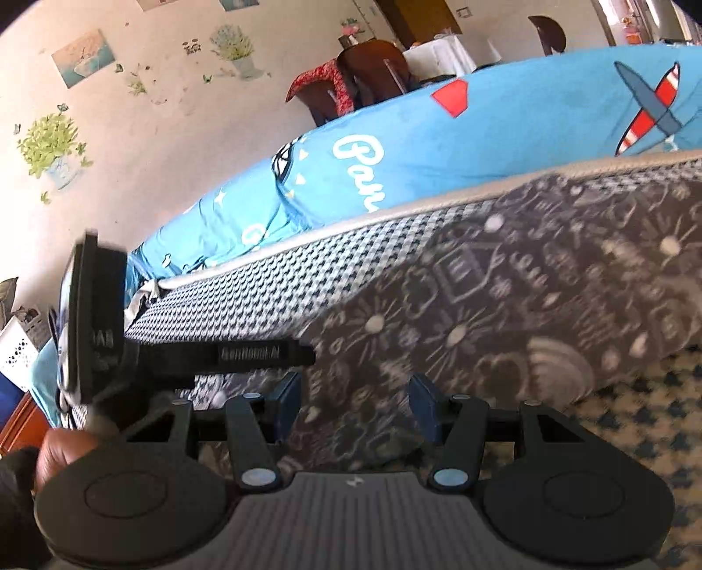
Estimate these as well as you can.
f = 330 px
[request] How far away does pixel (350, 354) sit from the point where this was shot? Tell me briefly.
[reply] Around 253 millimetres.
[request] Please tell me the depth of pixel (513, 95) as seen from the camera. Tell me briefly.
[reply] It's roughly 337 millimetres from the lens.
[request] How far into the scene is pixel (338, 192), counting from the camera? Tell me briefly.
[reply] 524 millimetres, roughly.
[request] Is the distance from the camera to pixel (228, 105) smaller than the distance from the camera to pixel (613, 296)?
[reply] no
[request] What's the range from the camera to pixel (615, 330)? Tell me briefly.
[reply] Around 134 millimetres.
